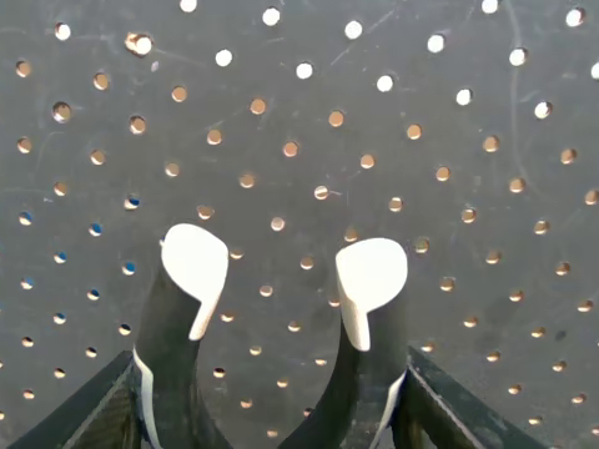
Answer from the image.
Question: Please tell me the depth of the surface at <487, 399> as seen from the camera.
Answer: Maybe 17.1 centimetres.

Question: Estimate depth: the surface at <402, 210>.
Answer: The surface at <402, 210> sits about 14.8 centimetres away.

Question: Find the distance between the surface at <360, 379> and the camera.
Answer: It's 8.1 centimetres away.

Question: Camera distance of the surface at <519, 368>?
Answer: The depth is 16.8 centimetres.

